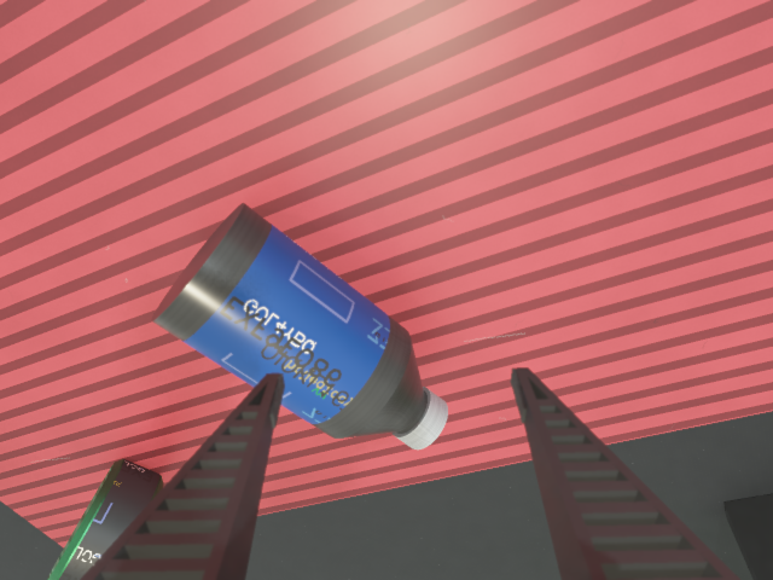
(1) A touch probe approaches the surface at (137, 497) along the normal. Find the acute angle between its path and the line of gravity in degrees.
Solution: 84
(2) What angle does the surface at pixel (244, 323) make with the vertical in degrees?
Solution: 68
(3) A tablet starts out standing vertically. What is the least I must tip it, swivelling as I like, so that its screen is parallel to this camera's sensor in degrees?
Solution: 53
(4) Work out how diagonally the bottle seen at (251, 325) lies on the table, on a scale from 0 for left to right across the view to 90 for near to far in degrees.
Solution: 43
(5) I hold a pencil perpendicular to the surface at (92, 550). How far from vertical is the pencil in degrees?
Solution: 46
